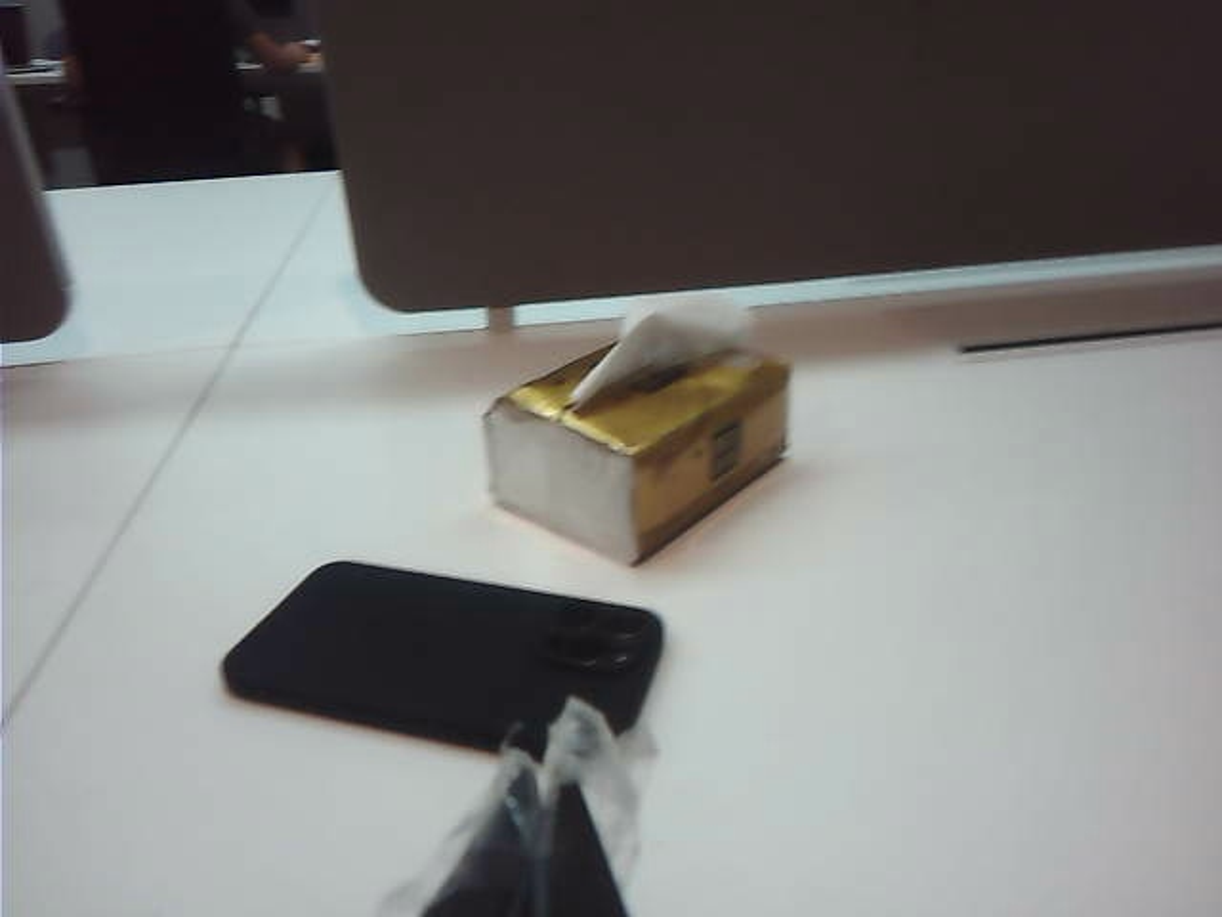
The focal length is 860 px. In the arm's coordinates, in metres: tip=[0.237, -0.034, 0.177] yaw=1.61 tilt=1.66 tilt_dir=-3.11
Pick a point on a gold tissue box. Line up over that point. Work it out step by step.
Gold tissue box: pixel (617, 472)
Going straight down, the gripper lands: below the image
Offset right in the image ≈ -0.002 m
Offset up in the image ≈ 0.277 m
Image right, in the arm's axes = (cos(yaw), sin(yaw)) = (cos(1.61), sin(1.61)) = (-0.039, 0.999)
Image up, in the arm's axes = (-sin(yaw), cos(yaw)) = (-0.999, -0.039)
Move = offset right × image right + offset up × image up = -0.002 × (-0.039, 0.999) + 0.277 × (-0.999, -0.039) = (-0.277, -0.013) m
Goal = tip + move = (0.237, -0.034) + (-0.277, -0.013) = (-0.040, -0.047) m
Length of the move = √((-0.277)² + (-0.013)²) = 0.277 m
Lined up to begin with (within 0.02 m)? 0.277 ≥ 0.02, so no
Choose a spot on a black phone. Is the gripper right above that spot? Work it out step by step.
Black phone: pixel (422, 654)
Going straight down, the gripper lands: below the image
Offset right in the image ≈ -0.078 m
Offset up in the image ≈ 0.205 m
Image right, in the arm's axes = (cos(yaw), sin(yaw)) = (cos(1.61), sin(1.61)) = (-0.039, 0.999)
Image up, in the arm's axes = (-sin(yaw), cos(yaw)) = (-0.999, -0.039)
Move = offset right × image right + offset up × image up = -0.078 × (-0.039, 0.999) + 0.205 × (-0.999, -0.039) = (-0.202, -0.086) m
Goal = tip + move = (0.237, -0.034) + (-0.202, -0.086) = (0.035, -0.120) m
Length of the move = √((-0.202)² + (-0.086)²) = 0.220 m
Lined up (within 0.02 m)? 0.220 ≥ 0.02, so no
